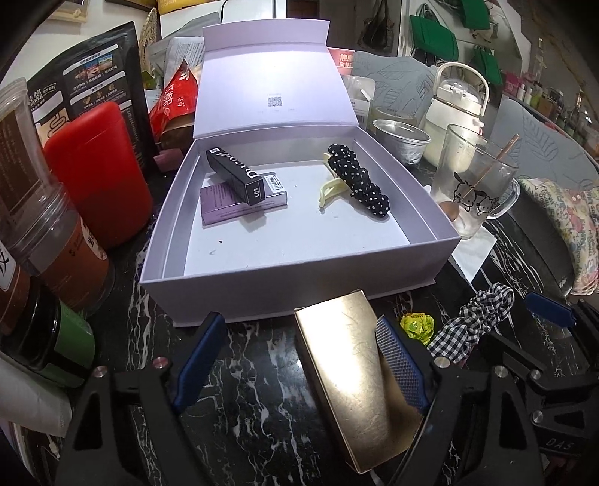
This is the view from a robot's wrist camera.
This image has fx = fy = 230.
So how far is the gold box @ (356, 389) from the spot at (472, 236)? (Unit: cm) Roughly is fine.
Answer: 23 centimeters
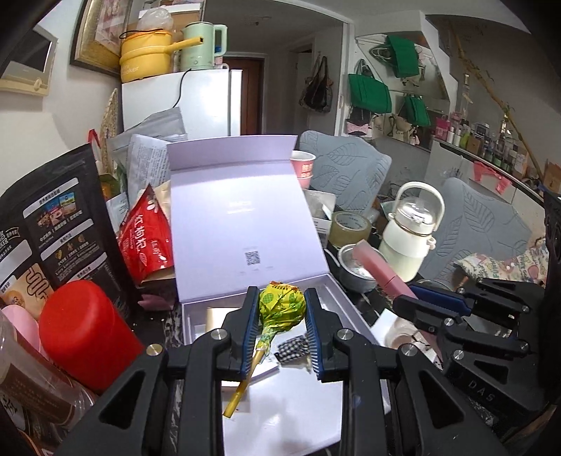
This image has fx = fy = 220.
So how far is the black-and-white checked cloth @ (293, 347) from the lollipop @ (281, 309)? (Unit: cm) Roughly is fine.
Answer: 18 centimeters
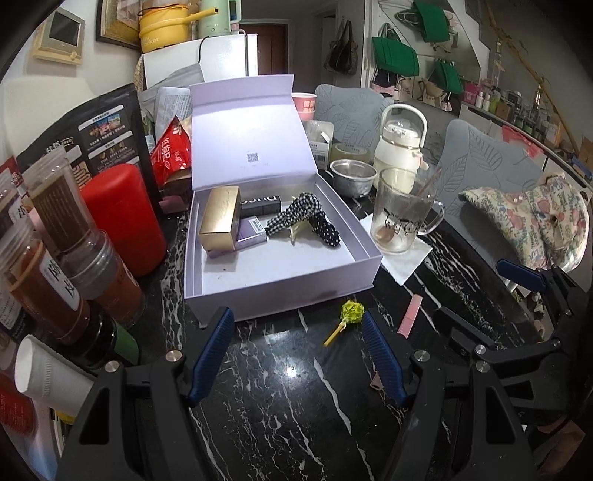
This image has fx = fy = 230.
So how far is the gold carton @ (220, 217) from the red canister @ (122, 218)? (Unit: cm) Roughly is fine.
Answer: 14 centimeters
